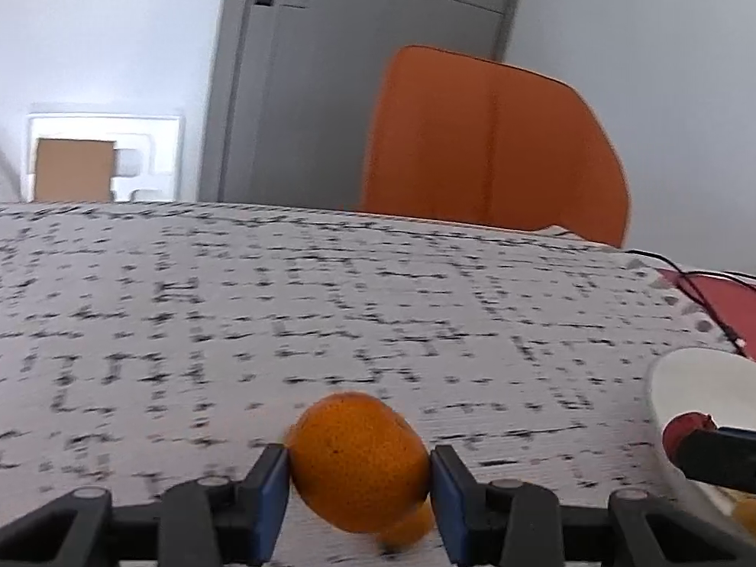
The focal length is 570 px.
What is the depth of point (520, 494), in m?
0.099
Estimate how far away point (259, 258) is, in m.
0.390
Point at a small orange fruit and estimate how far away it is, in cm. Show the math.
Pixel: (357, 459)
Endpoints: (311, 508), (402, 417)
Apparent size = √((402 - 311)² + (508 - 417)²) = 129 px
Physical size ≈ 3.2 cm
Depth = focal length · physical size / apparent size = 570 · 3.2 / 129 = 14.1 cm
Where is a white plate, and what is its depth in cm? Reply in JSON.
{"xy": [693, 380], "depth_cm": 31.3}
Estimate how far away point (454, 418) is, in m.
0.284
